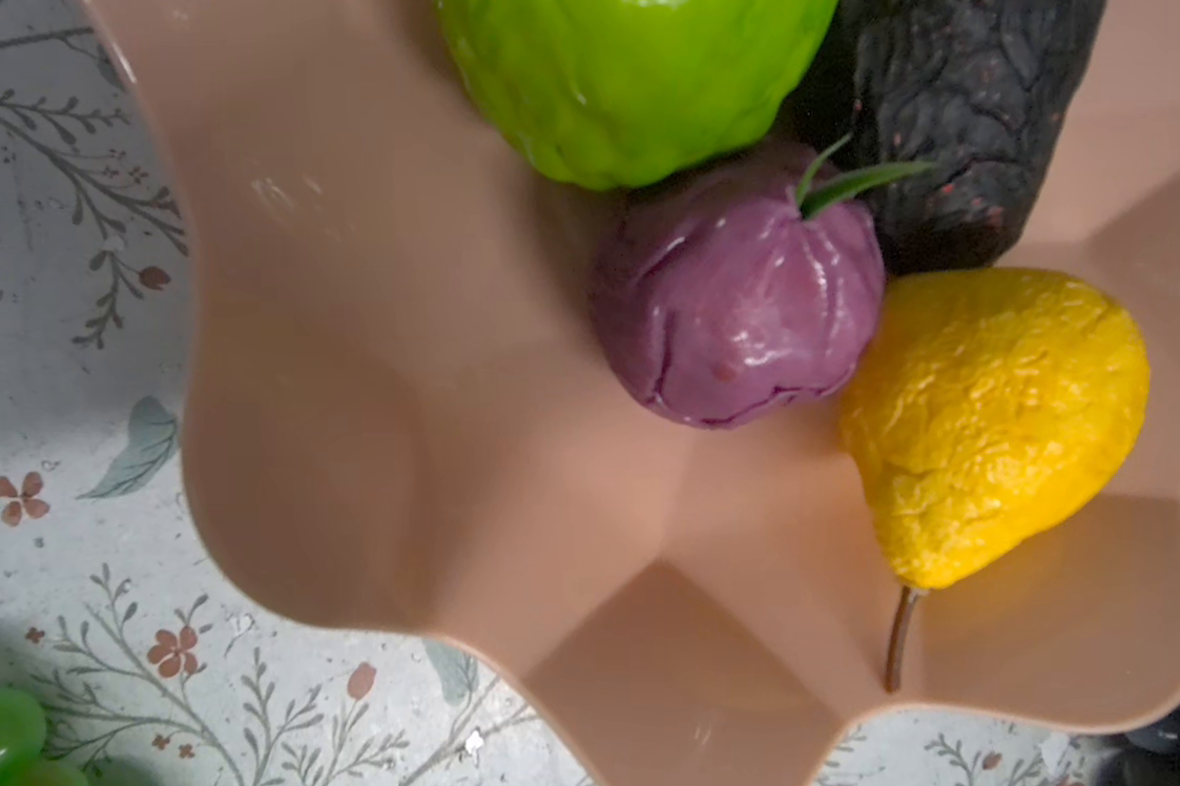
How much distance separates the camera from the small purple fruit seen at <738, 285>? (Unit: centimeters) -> That's 12.7 cm.
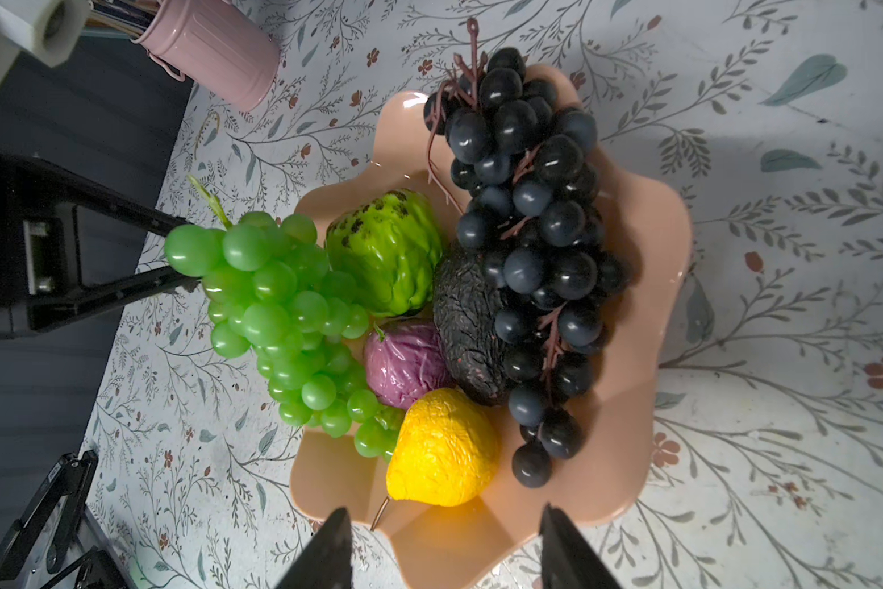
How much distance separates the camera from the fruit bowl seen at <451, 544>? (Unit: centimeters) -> That's 18.0 cm.
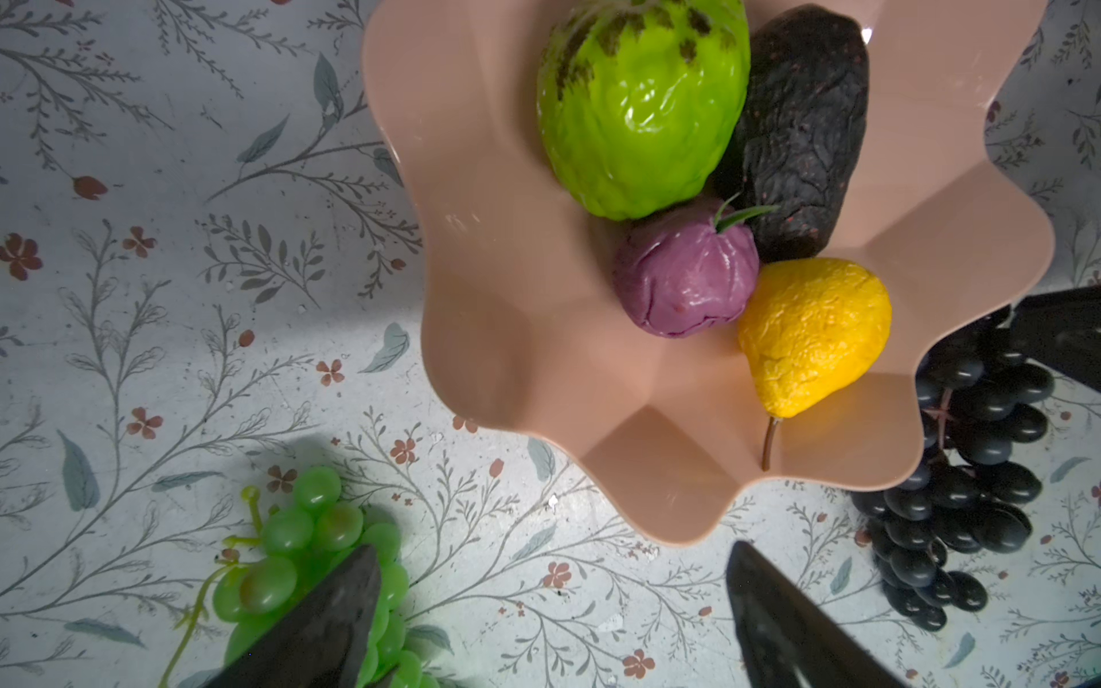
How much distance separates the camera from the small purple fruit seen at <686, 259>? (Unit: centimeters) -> That's 14.2 cm.
